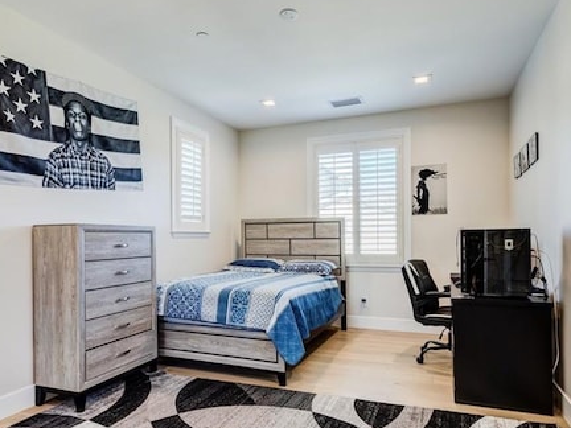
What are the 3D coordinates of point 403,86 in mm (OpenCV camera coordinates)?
(1193, -1274, 4082)

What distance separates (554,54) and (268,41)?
2.00m

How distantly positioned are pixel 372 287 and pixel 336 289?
30.7 inches

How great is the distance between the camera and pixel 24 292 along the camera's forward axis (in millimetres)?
2735

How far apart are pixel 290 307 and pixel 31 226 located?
1.90 m

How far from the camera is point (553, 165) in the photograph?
2.73 m

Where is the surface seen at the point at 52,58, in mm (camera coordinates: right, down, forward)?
(-1695, -1123, 3036)

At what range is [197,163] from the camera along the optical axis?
15.5ft

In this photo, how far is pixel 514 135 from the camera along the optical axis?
4113 mm

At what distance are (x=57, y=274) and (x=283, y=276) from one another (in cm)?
210

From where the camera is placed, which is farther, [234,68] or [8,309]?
[234,68]

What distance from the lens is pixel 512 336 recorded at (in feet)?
8.19

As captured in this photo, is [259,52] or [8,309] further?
[259,52]

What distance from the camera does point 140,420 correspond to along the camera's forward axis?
2.42 meters

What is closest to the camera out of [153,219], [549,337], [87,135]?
[549,337]

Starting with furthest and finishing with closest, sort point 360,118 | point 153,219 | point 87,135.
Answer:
1. point 360,118
2. point 153,219
3. point 87,135

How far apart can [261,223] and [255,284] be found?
196 cm

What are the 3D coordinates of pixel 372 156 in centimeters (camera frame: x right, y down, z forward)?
(107, -70, 499)

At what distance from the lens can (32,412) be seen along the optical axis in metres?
2.59

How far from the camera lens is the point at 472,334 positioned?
8.44ft

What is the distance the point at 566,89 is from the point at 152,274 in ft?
10.4

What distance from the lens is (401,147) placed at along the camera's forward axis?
16.0ft

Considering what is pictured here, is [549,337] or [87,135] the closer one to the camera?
[549,337]
